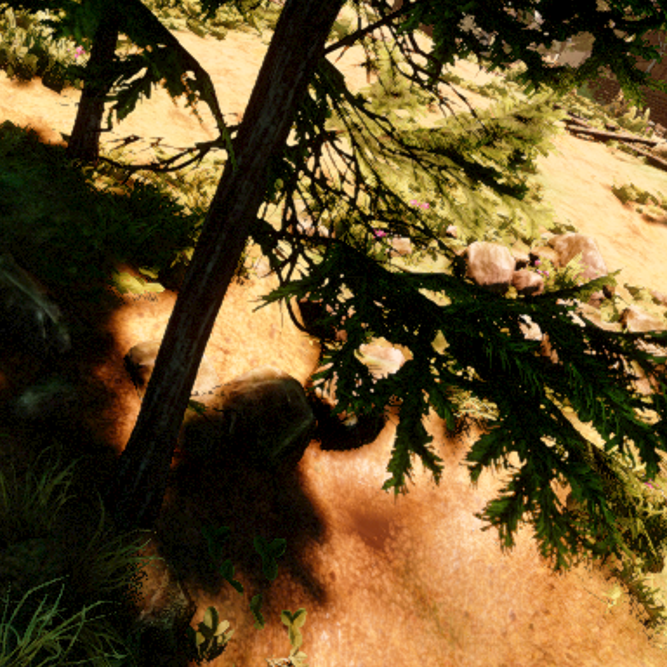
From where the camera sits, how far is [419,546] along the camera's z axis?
2521 millimetres

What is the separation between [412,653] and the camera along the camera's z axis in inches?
86.8

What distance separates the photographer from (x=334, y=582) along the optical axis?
2.15 meters

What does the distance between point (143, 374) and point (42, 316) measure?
0.42m

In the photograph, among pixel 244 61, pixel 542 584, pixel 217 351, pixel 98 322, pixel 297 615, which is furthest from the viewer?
pixel 244 61

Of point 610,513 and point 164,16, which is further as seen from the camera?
point 164,16

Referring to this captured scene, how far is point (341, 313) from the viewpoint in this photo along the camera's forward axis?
1.06 m

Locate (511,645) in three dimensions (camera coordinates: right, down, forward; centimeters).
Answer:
(71, 126, 248)

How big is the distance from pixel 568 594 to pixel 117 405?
7.01 ft

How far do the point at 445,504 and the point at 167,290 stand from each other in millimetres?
1646

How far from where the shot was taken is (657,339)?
2.80 feet

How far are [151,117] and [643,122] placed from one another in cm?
1202

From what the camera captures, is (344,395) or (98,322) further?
(98,322)

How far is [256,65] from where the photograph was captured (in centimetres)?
576

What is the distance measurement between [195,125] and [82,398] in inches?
116

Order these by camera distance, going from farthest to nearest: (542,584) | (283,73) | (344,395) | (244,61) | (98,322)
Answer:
1. (244,61)
2. (542,584)
3. (98,322)
4. (283,73)
5. (344,395)

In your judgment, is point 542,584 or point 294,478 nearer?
point 294,478

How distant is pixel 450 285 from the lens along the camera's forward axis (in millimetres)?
1148

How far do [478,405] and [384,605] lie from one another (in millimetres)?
1250

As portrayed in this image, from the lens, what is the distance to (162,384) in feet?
4.68

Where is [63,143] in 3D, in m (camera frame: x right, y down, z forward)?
(-1.69, -1.19, 3.22)

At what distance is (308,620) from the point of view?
6.49 ft

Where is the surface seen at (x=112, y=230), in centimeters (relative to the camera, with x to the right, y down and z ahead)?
(-106, -50, 253)
